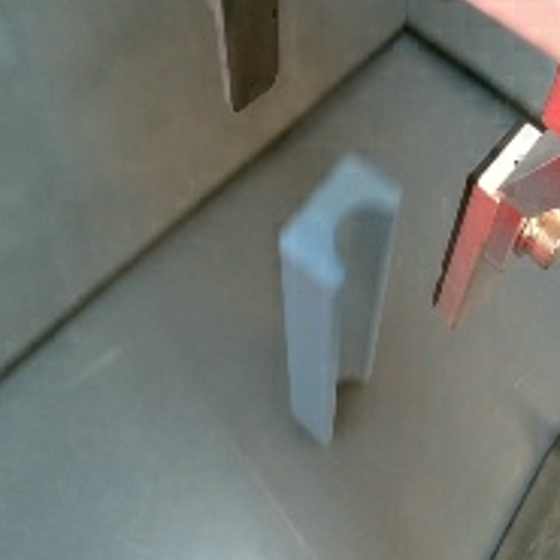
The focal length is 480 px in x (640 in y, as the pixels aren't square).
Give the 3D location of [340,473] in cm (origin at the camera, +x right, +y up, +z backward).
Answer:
(2.8, -6.7, -21.9)

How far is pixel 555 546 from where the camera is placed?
0.629ft

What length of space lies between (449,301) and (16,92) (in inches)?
8.64

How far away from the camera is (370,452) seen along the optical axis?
0.22m

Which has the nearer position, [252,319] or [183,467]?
[183,467]

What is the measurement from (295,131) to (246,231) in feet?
0.23

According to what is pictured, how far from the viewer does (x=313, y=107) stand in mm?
322

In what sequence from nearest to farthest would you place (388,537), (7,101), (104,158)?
(388,537)
(7,101)
(104,158)

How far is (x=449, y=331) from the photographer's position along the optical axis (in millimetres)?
247

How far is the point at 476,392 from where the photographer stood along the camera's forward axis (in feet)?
0.76

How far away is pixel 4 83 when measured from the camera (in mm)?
237

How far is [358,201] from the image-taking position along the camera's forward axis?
0.16 meters

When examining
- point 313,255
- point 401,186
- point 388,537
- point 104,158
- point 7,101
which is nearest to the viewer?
point 313,255

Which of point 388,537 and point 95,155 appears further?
point 95,155

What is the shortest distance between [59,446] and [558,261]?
0.28 metres

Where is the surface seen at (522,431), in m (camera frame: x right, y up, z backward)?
(0.117, -0.055, -0.220)

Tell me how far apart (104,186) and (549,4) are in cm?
23.8

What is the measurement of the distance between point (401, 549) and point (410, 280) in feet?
0.35

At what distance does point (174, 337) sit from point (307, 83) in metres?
0.15

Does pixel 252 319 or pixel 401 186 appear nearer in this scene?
pixel 252 319

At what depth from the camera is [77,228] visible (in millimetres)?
256

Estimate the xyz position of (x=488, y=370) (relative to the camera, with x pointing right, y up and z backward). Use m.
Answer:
(0.107, -0.035, -0.235)

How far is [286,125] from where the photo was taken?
30.9cm
